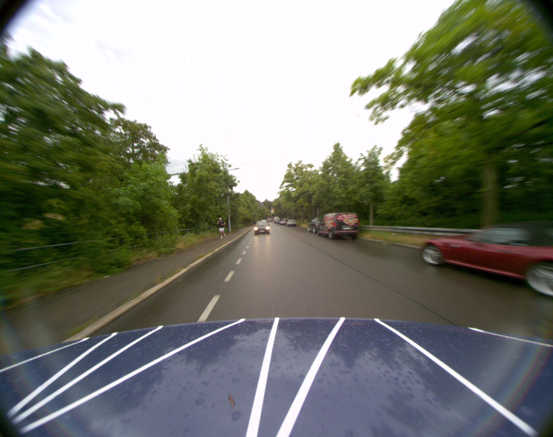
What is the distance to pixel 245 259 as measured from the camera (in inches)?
332

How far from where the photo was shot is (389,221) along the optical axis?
18.7m

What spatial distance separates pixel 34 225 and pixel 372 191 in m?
15.6

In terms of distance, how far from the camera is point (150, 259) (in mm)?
8391

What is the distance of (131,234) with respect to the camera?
7437mm

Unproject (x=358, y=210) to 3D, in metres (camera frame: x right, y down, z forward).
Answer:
(9.69, -1.18, 23.28)

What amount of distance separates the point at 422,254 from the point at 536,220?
6552 mm

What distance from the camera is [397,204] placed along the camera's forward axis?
16.6 m

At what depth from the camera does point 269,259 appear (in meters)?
8.22

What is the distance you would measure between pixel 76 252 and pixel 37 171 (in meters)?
3.31

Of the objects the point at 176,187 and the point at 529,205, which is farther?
the point at 176,187

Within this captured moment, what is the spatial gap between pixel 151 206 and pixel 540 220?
17281mm

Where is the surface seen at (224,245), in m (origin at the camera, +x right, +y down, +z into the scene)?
(-3.48, 1.67, 12.80)

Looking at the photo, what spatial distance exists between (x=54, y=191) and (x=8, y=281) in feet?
7.33

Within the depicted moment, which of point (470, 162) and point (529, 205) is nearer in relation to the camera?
point (470, 162)

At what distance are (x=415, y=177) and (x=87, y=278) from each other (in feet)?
43.5

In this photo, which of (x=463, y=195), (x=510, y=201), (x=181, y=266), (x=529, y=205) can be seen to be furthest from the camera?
(x=463, y=195)

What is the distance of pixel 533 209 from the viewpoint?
861cm

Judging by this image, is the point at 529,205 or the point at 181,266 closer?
the point at 181,266

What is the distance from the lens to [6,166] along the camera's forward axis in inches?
159

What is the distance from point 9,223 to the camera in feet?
13.5

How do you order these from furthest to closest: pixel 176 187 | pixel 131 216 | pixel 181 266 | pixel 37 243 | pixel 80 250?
pixel 176 187
pixel 131 216
pixel 181 266
pixel 80 250
pixel 37 243

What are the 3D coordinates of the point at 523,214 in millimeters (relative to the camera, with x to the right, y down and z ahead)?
(10761, -270, 8508)
